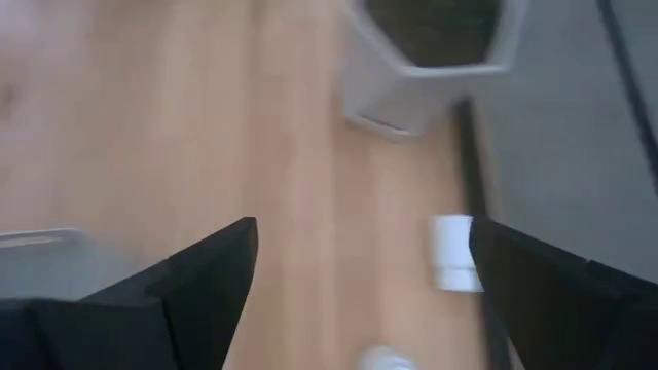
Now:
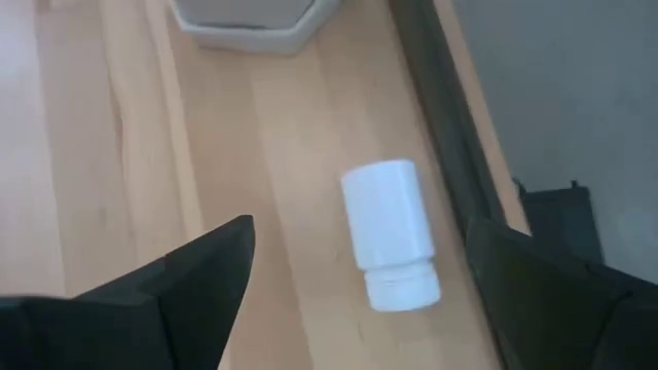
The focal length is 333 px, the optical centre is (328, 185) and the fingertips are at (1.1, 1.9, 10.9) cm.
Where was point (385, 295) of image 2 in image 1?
[446, 281]
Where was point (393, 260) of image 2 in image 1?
[451, 265]
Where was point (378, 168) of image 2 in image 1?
[446, 218]
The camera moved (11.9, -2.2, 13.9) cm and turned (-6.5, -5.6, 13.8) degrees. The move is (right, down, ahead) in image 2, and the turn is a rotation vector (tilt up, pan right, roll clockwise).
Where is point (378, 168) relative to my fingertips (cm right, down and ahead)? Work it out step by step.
Same point in image 1: (446, 218)
Lens distortion: small
Without the rotation = (446, 218) rotated by (6.5, 5.6, -13.8) degrees = (484, 147)
Disparity in x = 484 - 378 = 106 px
Pixels from centre = 484 - 328 = 156 px
Depth = (focal length * move right - pixels from centre * move ahead) / disparity = (333 * 11.9 - 156 * 13.9) / 106 = (3962.7 - 2168.4) / 106 = 1794.3 / 106 = 16.9 cm
Right of the camera = (x - centre x) * depth / focal length = (378 - 328) * 16.9 / 333 = 2.5 cm
Down from the camera = (y - centre y) * depth / focal length = (168 - 185) * 16.9 / 333 = -0.9 cm
From the fingertips = (right, down, depth) - fingertips = (2.5, -0.9, 16.9) - (1.1, 1.9, 10.9) = (1.4, -2.8, 6.0) cm
Between the fingers? no
